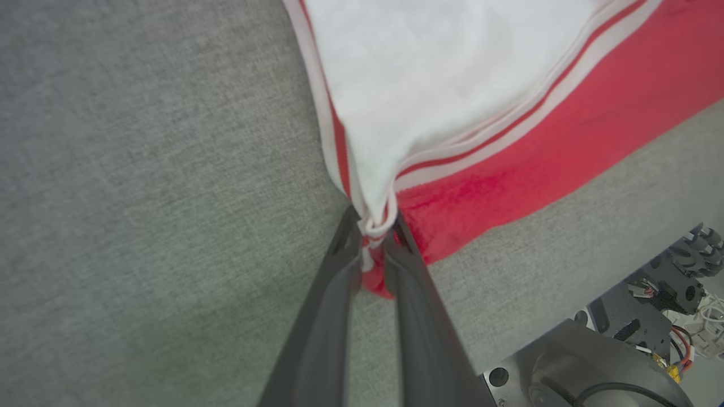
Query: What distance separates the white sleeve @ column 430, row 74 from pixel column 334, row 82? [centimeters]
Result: Roughly 3.2 centimeters in a straight line.
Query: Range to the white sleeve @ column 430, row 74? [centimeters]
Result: The white sleeve @ column 430, row 74 sits about 9.3 centimeters away.
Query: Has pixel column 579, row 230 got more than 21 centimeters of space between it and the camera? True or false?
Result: false
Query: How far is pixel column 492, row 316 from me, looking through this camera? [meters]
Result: 0.120 meters, roughly.
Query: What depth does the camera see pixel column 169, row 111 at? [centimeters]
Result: It's about 8.2 centimeters away.
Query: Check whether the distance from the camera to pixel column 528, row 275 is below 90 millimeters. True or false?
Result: false
